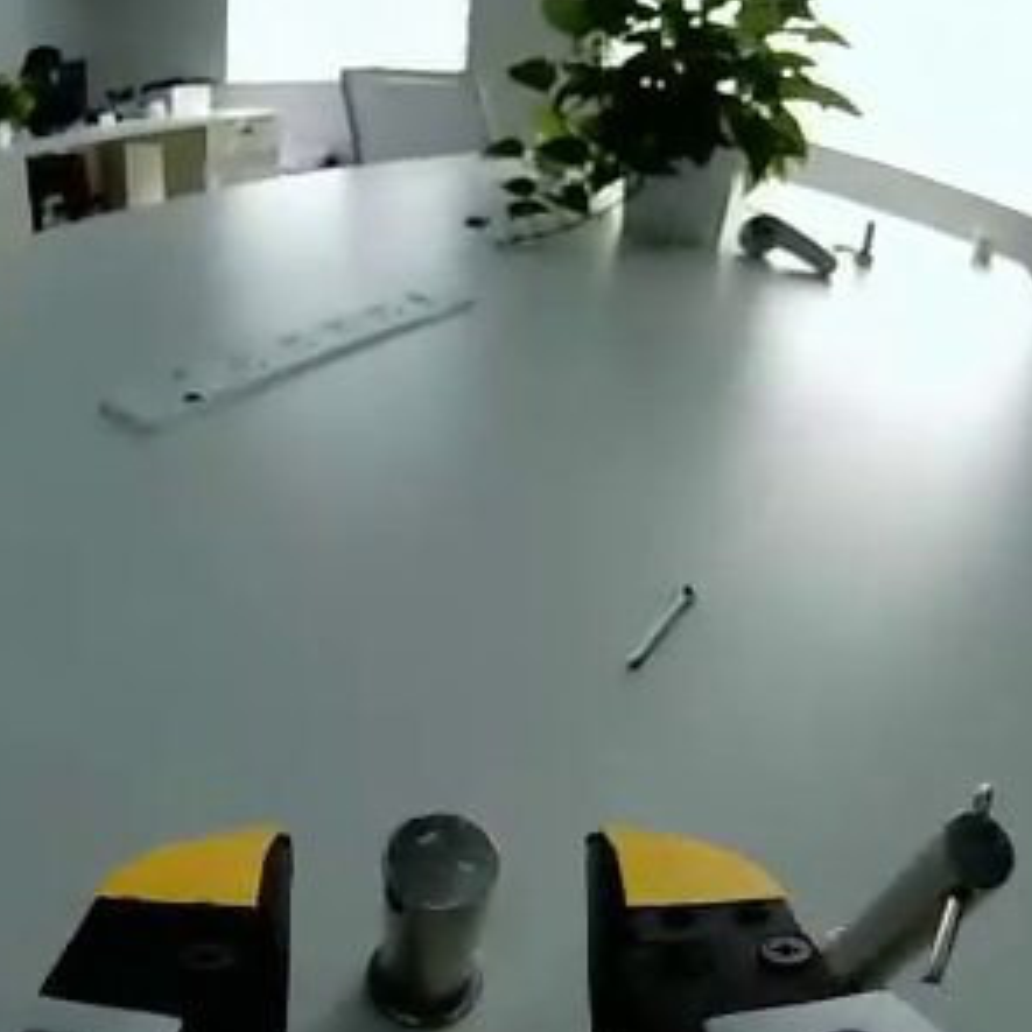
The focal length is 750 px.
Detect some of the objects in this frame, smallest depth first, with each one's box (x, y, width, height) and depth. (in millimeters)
- gray metal cylinder: [367, 815, 133, 214]; 112 mm
- white power strip: [101, 294, 375, 136]; 413 mm
- gray mesh chair: [343, 66, 147, 98]; 1529 mm

